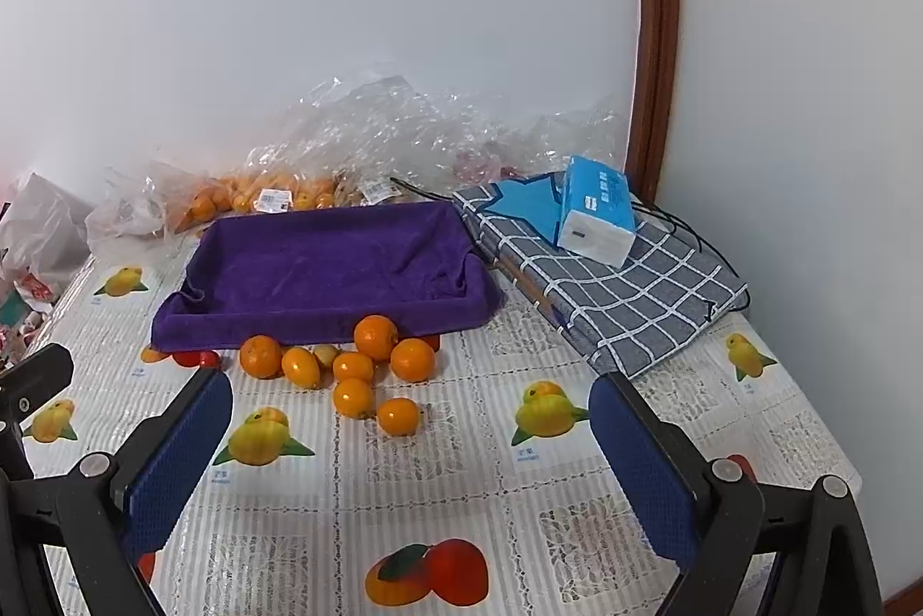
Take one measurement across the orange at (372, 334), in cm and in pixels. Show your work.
Actual span: about 4.1 cm
Opposite edges: (355, 326), (395, 346)
Apparent span = sqrt((395 - 355)^2 + (346 - 326)^2) = 45 px
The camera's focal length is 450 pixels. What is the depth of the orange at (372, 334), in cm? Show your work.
Distance from the camera = focal length * actual span / apparent span = 450 * 4.1 / 45 = 41.0 cm
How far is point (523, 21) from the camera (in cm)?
63.9
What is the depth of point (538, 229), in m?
0.54
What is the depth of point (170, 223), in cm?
58.4
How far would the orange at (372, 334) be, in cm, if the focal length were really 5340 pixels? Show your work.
Distance from the camera = focal length * actual span / apparent span = 5340 * 4.1 / 45 = 486.5 cm
